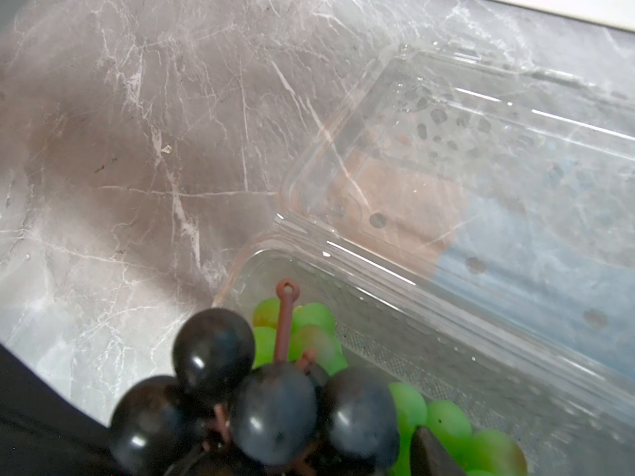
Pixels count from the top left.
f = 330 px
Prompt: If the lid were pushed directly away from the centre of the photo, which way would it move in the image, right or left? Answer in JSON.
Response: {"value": "right"}

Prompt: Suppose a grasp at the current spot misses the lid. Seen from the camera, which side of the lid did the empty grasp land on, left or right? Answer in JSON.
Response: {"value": "left"}

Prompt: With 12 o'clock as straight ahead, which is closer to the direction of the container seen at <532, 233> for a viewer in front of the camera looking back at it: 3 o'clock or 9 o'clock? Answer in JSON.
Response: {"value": "9 o'clock"}

